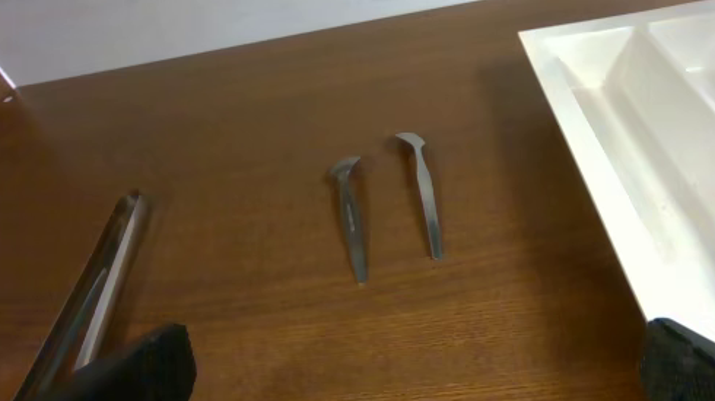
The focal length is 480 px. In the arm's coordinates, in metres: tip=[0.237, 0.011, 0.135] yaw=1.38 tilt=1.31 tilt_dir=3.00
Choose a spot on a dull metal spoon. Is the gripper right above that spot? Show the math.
Dull metal spoon: pixel (342, 168)
Going straight down, the gripper lands: below the image
Error right in the image ≈ -0.087 m
Error up in the image ≈ 0.239 m
Image right, in the arm's axes = (cos(yaw), sin(yaw)) = (cos(1.38), sin(1.38)) = (0.190, 0.982)
Image up, in the arm's axes = (-sin(yaw), cos(yaw)) = (-0.982, 0.190)
Move = error right × image right + error up × image up = -0.087 × (0.190, 0.982) + 0.239 × (-0.982, 0.190) = (-0.251, -0.040) m
Target = tip + move = (0.237, 0.011) + (-0.251, -0.040) = (-0.014, -0.029) m
Distance to move = √((-0.251)² + (-0.040)²) = 0.254 m
Lined up (within 0.02 m)? 0.254 ≥ 0.02, so no
